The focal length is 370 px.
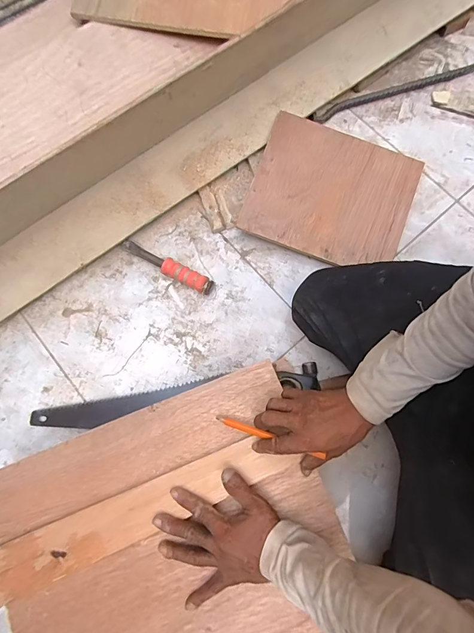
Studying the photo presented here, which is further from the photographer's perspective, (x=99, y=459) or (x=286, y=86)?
(x=286, y=86)

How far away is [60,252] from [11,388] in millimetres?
267

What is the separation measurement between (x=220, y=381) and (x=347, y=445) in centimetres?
20.0

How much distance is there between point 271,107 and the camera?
2.369 feet

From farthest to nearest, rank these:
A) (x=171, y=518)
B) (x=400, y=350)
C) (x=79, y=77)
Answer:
(x=79, y=77), (x=171, y=518), (x=400, y=350)

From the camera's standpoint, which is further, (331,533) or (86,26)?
(86,26)

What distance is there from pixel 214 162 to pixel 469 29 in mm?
671

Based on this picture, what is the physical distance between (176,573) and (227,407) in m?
0.228

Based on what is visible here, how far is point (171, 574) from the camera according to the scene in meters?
0.495

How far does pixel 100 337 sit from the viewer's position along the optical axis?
0.694 metres

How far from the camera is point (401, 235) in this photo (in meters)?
0.703

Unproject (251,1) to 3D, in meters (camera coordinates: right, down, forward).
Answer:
(0.027, -0.596, 0.694)

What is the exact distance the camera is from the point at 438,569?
0.444 meters

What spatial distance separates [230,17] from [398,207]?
46.8cm

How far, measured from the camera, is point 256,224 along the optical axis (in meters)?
0.688

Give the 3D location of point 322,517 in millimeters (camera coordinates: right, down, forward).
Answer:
(119, 279, 508)

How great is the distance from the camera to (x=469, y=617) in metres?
0.286

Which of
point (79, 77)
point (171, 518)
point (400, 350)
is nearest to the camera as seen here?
point (400, 350)

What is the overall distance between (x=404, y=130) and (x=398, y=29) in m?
0.222

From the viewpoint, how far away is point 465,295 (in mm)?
388

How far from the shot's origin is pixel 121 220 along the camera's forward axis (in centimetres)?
70.5

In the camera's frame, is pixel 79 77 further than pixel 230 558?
Yes

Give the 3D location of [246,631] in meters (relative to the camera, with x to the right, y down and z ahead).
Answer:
(0.013, 0.410, 0.477)
